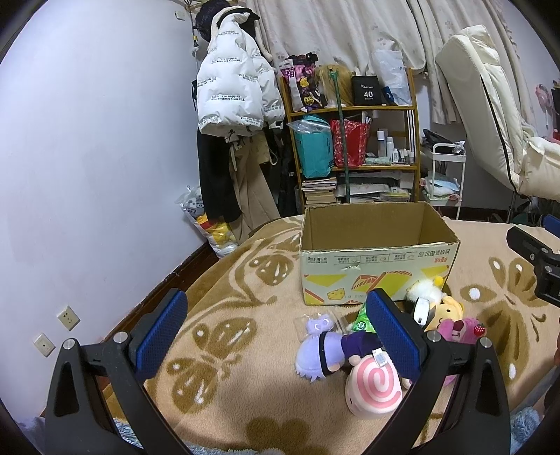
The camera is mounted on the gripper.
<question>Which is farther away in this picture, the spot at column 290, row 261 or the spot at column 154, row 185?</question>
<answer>The spot at column 154, row 185 is more distant.</answer>
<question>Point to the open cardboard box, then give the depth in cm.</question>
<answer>column 378, row 277, 27.8 centimetres</answer>
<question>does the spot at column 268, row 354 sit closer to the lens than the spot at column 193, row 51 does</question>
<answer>yep</answer>
